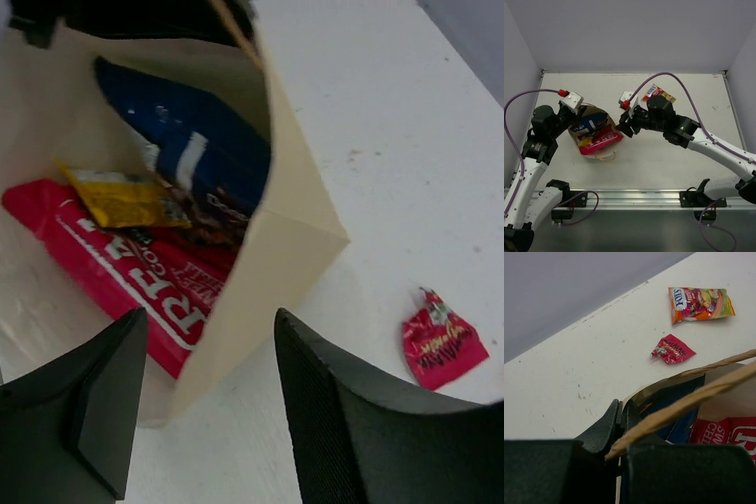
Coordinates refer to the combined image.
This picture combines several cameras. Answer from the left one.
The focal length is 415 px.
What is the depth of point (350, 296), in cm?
45.2
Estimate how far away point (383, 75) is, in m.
0.574
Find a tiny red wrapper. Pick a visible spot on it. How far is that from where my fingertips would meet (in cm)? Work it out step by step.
Where the fingertips would meet: pixel (208, 308), depth: about 14.9 cm
Tiny red wrapper: pixel (439, 341), depth: about 42.2 cm
Ahead = object depth - fingertip depth = 42.2 - 14.9 = 27.3 cm
Right of the fingertips: about 23.5 cm
Down from the fingertips: about 6.8 cm
Distance = sqrt(ahead^2 + right^2 + down^2) = sqrt(27.3^2 + 23.5^2 + 6.8^2) = 36.7 cm
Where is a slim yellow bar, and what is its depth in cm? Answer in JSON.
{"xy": [126, 198], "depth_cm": 33.3}
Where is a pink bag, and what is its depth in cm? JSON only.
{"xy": [140, 285], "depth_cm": 28.0}
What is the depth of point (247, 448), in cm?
39.2
